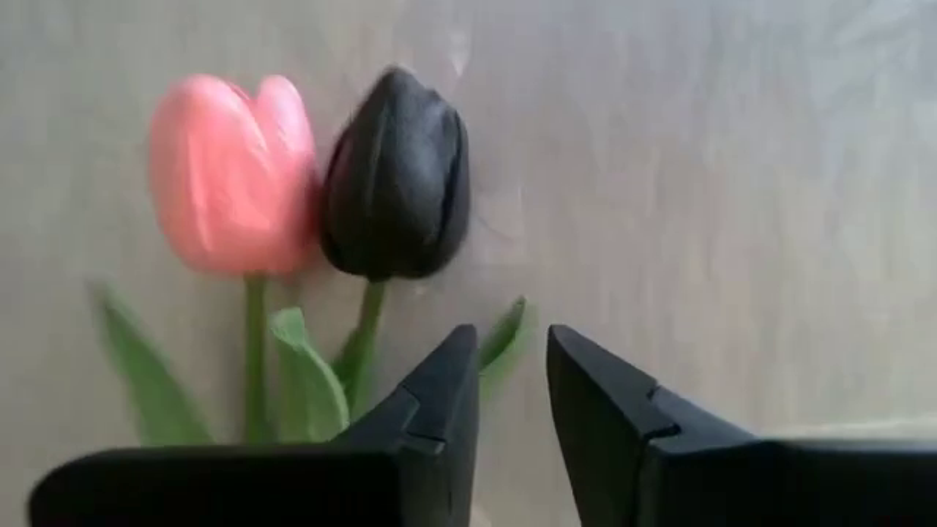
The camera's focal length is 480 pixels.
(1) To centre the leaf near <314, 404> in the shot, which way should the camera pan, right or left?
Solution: left
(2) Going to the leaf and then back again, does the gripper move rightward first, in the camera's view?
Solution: no
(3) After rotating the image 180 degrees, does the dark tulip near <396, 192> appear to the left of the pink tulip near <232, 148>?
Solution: yes
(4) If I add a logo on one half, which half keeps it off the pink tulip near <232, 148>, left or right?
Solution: right
